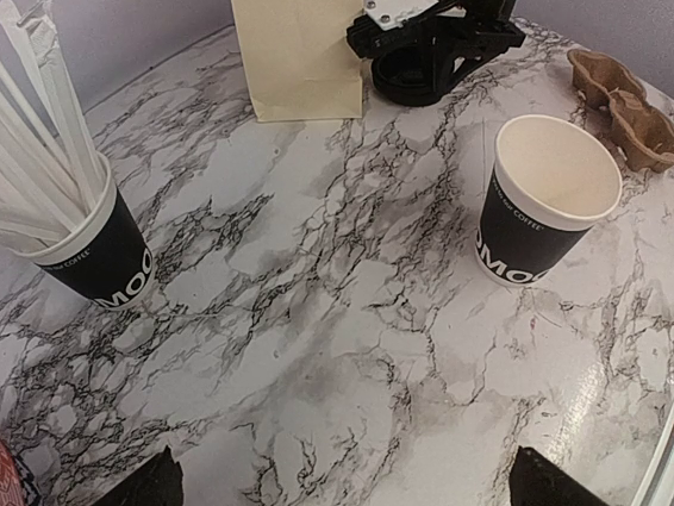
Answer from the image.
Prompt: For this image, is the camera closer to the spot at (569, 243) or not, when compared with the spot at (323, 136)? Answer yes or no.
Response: Yes

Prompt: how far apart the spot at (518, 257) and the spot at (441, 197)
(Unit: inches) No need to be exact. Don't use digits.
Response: Four inches

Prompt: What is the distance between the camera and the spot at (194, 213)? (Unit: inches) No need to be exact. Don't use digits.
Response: Thirteen inches

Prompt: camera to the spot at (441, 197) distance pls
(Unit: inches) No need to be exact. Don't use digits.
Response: Thirteen inches

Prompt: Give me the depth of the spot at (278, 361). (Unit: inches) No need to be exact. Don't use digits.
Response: Eleven inches

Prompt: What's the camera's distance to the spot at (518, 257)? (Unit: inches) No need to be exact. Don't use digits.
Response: Ten inches

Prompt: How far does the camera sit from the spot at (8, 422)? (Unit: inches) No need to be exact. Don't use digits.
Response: Nine inches

